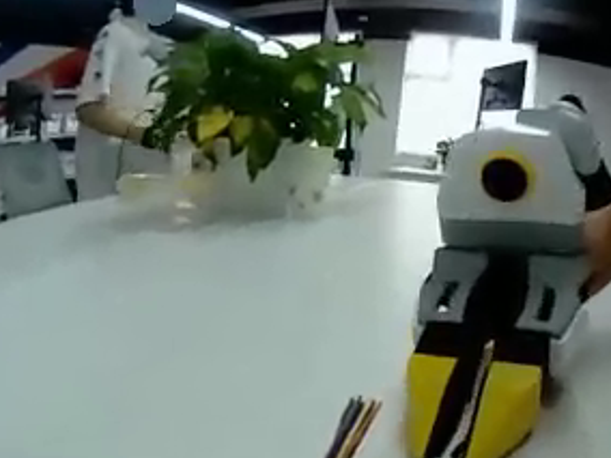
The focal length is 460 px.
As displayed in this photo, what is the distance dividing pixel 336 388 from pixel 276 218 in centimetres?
50.8

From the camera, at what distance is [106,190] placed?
4.561ft

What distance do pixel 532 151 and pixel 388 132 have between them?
541.9 centimetres

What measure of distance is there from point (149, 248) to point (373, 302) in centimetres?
30.8

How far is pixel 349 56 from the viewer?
0.687 metres

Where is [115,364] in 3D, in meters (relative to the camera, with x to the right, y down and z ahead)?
(-0.113, 0.069, 0.236)

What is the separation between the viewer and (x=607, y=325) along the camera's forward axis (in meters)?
0.292

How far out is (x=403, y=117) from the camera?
537.6cm

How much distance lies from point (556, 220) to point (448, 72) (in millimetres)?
5567

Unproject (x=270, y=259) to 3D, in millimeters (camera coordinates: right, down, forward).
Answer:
(-36, 29, 460)

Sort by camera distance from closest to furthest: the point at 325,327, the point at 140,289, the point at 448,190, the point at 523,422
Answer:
1. the point at 523,422
2. the point at 448,190
3. the point at 325,327
4. the point at 140,289

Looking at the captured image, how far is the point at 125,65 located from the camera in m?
1.346

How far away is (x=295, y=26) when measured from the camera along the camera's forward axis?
5705 millimetres

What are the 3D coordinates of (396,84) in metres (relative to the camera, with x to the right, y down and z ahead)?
(1.028, -1.827, 5.400)

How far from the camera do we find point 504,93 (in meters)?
2.750

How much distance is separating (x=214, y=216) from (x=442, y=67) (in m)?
5.215

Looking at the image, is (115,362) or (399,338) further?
(399,338)

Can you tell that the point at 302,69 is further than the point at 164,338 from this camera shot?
Yes

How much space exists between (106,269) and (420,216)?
0.552 m

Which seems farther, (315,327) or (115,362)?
(315,327)

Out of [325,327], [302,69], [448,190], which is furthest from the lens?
[302,69]

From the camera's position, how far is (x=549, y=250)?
209mm

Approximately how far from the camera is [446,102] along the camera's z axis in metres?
5.185
